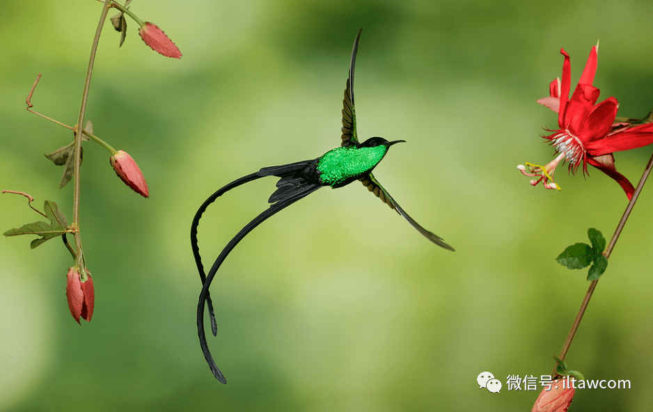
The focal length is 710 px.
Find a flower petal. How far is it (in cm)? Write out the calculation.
Location: (564, 87)
Edges: (561, 127), (564, 49)
Apparent span = √((564 − 561)² + (127 − 49)²) = 78 px
True span ≈ 4.2 cm
Distance = focal length × true span / apparent span = 710 × 4.2 / 78 = 38.2 cm
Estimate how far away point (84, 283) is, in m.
0.375
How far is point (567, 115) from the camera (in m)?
0.385
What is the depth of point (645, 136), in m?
0.367
